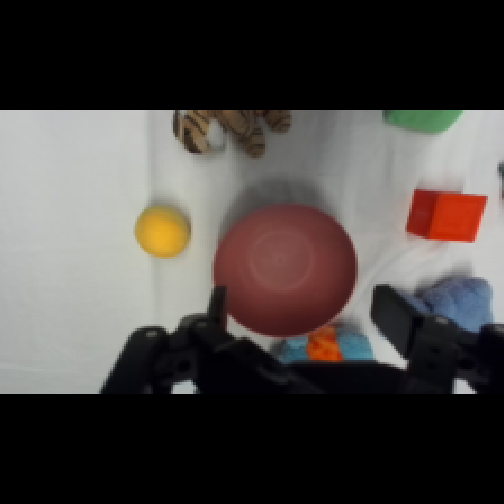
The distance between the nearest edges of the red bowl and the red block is 83mm.
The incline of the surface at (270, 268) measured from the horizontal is 2 degrees.
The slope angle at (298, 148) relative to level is 0 degrees.
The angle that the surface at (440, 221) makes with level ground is 1 degree.
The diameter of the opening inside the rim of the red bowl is 164mm.
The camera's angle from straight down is 15 degrees.
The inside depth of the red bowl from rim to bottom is 48mm.
